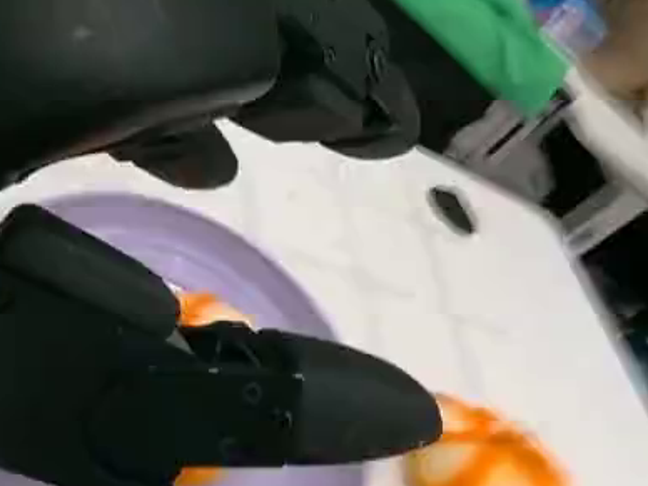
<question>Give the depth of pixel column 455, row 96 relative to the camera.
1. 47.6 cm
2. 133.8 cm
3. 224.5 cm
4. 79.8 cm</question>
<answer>4</answer>
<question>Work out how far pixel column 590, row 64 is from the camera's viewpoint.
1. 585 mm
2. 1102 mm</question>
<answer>2</answer>
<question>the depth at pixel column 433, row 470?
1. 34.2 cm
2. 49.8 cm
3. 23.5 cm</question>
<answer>1</answer>
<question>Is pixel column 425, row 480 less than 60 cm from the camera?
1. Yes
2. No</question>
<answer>1</answer>
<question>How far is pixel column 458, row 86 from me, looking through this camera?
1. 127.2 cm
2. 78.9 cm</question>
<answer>2</answer>
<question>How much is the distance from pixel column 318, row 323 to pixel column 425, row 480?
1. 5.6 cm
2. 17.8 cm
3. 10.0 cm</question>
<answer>3</answer>
